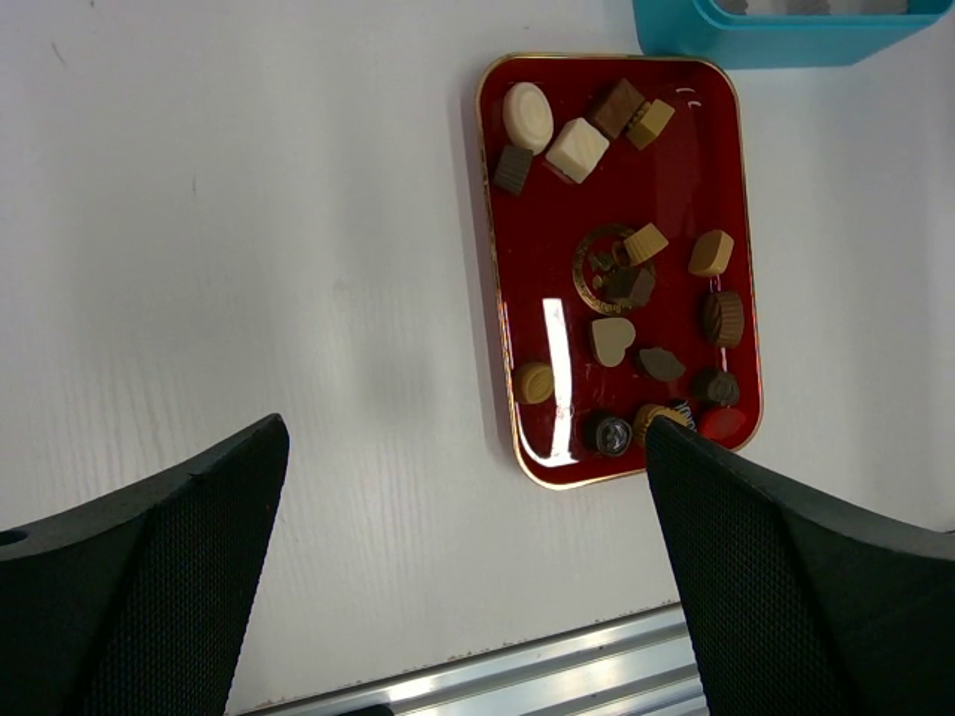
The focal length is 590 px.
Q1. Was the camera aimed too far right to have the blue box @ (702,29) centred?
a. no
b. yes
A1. a.

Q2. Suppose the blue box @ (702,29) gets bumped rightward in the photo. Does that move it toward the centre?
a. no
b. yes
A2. a.

